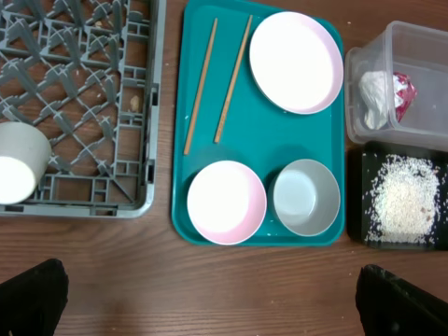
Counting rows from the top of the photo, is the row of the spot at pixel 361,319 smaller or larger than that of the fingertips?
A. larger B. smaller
A
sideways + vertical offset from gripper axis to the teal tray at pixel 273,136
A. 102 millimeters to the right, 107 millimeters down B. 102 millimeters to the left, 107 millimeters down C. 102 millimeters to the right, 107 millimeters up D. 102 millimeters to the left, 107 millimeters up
A
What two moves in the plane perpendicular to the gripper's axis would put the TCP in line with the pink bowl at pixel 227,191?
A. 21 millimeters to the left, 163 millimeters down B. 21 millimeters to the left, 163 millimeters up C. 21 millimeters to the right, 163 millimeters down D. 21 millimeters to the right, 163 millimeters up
C
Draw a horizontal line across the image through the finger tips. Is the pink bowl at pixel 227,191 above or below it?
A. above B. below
A
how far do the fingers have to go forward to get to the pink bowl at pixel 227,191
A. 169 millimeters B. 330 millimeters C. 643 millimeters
B
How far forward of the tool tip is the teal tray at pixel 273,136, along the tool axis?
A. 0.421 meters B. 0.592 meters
A
